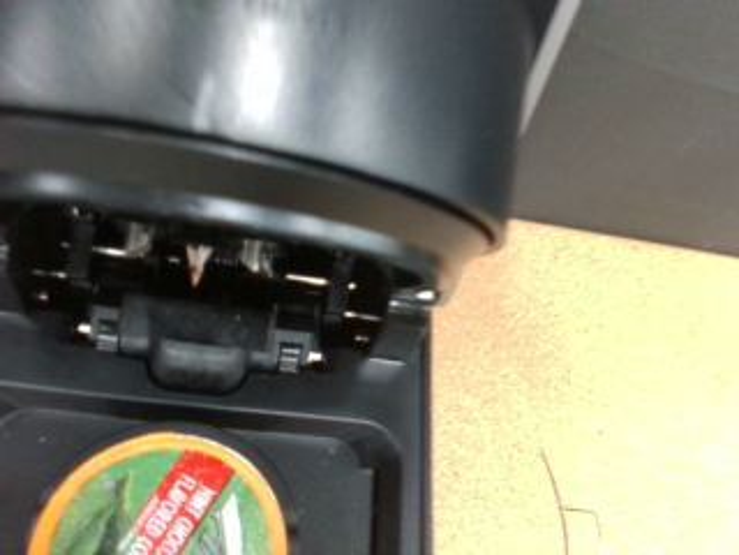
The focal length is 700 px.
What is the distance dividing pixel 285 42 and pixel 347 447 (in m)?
0.123

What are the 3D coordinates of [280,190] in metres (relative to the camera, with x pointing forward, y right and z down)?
(0.085, -0.012, -0.010)

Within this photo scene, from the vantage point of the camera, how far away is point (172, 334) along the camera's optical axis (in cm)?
14.8

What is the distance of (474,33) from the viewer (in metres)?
0.095

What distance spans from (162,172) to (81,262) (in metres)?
0.108

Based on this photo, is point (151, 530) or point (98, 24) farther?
point (151, 530)

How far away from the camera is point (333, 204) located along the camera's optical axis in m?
0.088

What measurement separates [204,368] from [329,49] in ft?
0.345

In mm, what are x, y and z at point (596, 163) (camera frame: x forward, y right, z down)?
(505, 154, -81)

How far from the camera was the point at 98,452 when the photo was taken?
152 mm

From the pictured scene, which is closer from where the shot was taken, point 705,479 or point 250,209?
point 250,209

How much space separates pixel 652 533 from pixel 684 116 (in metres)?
0.272

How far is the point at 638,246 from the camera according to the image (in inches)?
23.51

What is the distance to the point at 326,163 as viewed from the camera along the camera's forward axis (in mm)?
84

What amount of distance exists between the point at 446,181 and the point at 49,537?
10.9 cm

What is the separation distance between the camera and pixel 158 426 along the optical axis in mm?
159

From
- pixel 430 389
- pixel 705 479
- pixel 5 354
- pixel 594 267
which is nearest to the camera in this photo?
pixel 5 354

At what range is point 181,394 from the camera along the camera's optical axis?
0.555ft

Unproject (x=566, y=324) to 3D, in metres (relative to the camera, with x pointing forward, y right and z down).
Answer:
(0.540, 0.142, 0.037)

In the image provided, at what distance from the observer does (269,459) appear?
6.88 inches

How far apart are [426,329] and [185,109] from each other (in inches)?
4.24

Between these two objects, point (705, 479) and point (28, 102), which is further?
point (705, 479)

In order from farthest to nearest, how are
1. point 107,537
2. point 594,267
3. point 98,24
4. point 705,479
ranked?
point 594,267 → point 705,479 → point 107,537 → point 98,24
